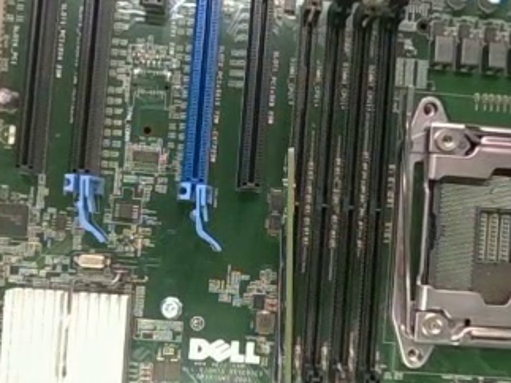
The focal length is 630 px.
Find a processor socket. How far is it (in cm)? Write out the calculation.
Location: (494, 230)
Endpoints: (491, 347), (503, 129)
Apparent span = sqrt((503 - 491)**2 + (347 - 129)**2) = 218 px
Actual span ~ 8.3 cm
Depth = focal length * actual span / apparent span = 630 * 8.3 / 218 = 24.0 cm
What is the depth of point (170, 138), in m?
0.236
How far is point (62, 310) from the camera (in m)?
0.225
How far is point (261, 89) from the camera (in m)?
0.236
